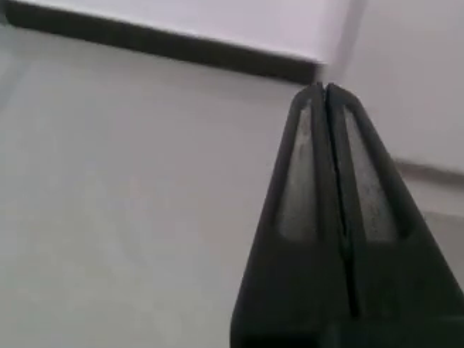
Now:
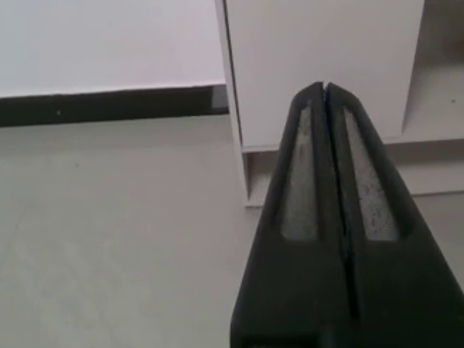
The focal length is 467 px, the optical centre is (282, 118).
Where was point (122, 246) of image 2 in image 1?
[186, 193]
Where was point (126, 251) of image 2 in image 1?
[189, 199]
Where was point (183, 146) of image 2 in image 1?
[255, 107]
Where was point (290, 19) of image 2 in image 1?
[415, 48]
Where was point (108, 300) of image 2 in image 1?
[167, 241]
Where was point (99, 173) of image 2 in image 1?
[174, 113]
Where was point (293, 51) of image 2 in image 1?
[405, 76]
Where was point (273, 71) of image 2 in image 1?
[379, 87]
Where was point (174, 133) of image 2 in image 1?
[249, 91]
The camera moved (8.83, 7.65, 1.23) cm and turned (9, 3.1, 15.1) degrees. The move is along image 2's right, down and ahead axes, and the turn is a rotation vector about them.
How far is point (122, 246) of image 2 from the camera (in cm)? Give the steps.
Same point in image 1: (186, 193)
Lens distortion: small
Corrected for the turn = (186, 193) rotated by (-9, -3.1, -15.1) degrees = (189, 299)
Shift in x = 189 - 122 = 67 px
Pixels from centre = 189 - 282 = -93 px
Depth = (focal length · move right - pixels from centre · move ahead) / shift = (467 · 8.83 - (-93) · 1.23) / 67 = (4123.61 - (-114.39)) / 67 = 4238 / 67 = 63.3 cm
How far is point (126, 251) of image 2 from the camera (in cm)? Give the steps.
Same point in image 1: (189, 199)
Lens distortion: small
Corrected for the turn = (189, 199) rotated by (-9, -3.1, -15.1) degrees = (194, 304)
Shift in x = 194 - 126 = 68 px
Pixels from centre = 194 - 282 = -88 px
Depth = (focal length · move right - pixels from centre · move ahead) / shift = (467 · 8.83 - (-88) · 1.23) / 68 = (4123.61 - (-108.24)) / 68 = 4231.85 / 68 = 62.2 cm
